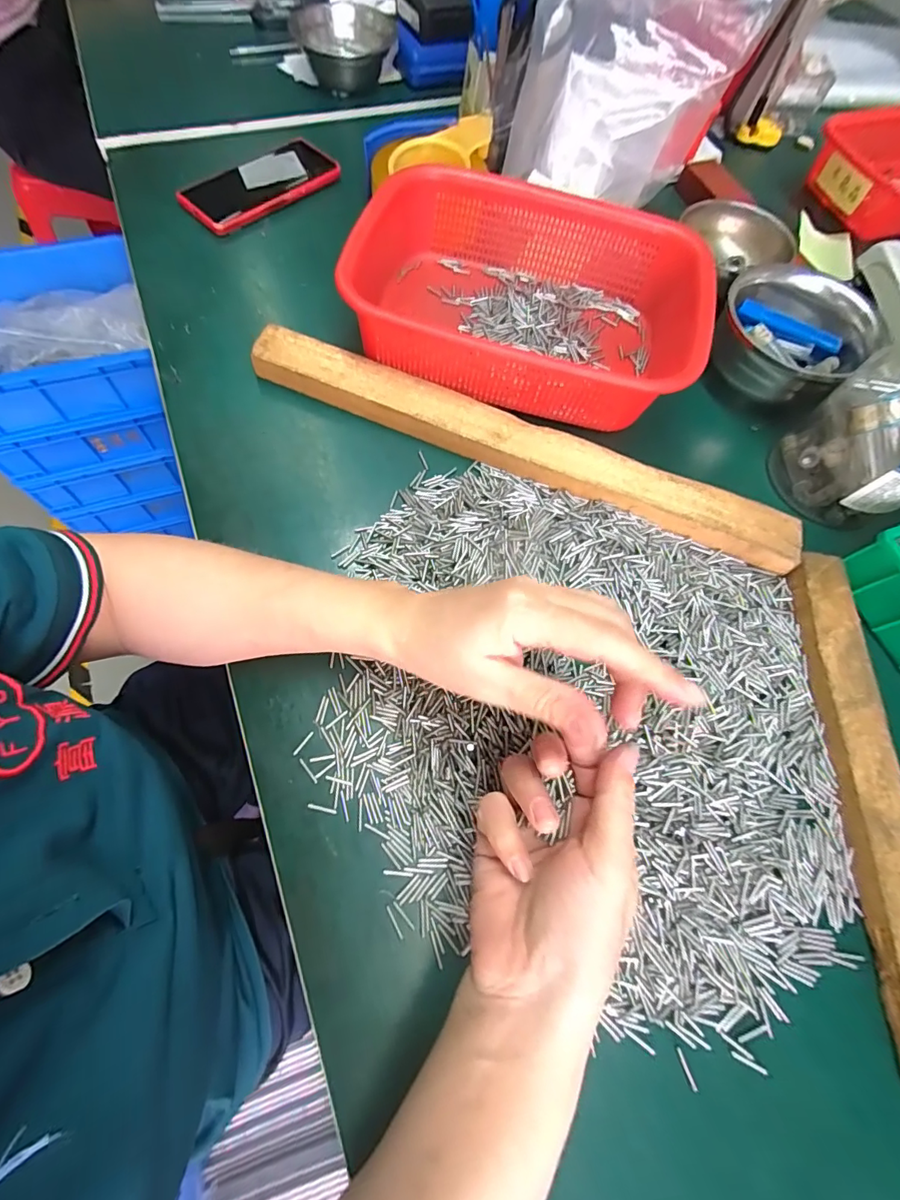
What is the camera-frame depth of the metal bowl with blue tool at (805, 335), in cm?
40.9
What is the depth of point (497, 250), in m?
0.37
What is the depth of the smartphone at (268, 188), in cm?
51.4
